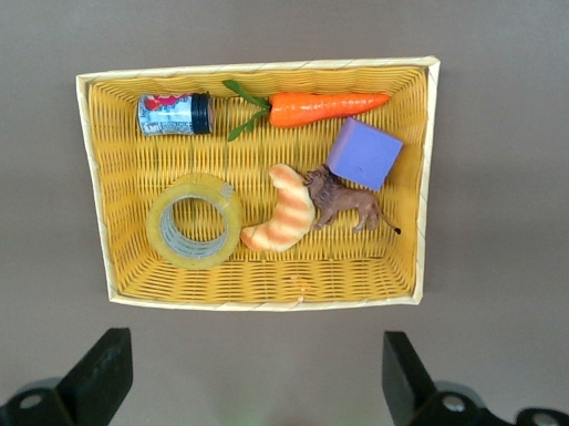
The left/right displacement of the tape at pixel column 184, row 252 relative to the tool tip is 12 centimeters left.
The separation between the fingertips and the yellow basket at pixel column 337, row 269 measures 41 centimeters.
For the fingertips to be even with the striped toy croissant at pixel column 278, row 234, the arm must advance 37 centimeters.
